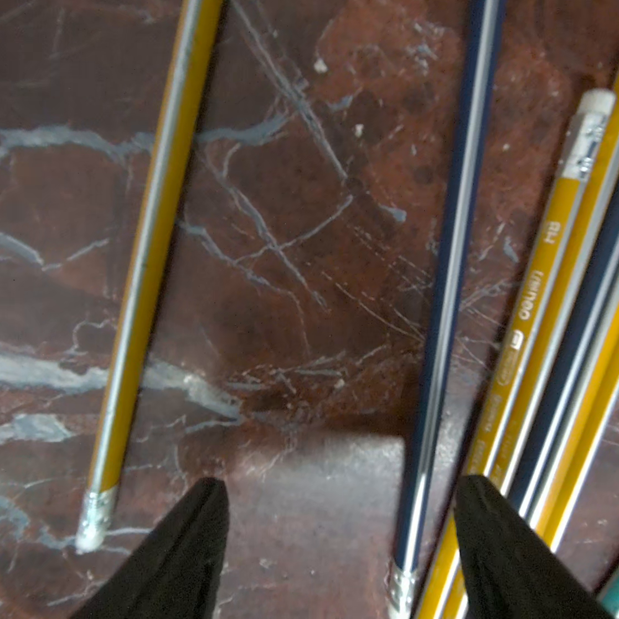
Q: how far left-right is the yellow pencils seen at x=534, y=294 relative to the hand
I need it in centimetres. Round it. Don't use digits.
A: Right five centimetres.
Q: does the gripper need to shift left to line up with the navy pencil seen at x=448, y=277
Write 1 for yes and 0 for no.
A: 0
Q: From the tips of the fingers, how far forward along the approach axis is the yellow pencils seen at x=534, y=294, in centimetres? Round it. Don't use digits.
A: Two centimetres.
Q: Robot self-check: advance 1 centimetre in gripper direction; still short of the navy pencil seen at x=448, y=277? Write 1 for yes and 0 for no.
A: 1
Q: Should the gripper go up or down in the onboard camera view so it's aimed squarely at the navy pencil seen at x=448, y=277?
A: Up.
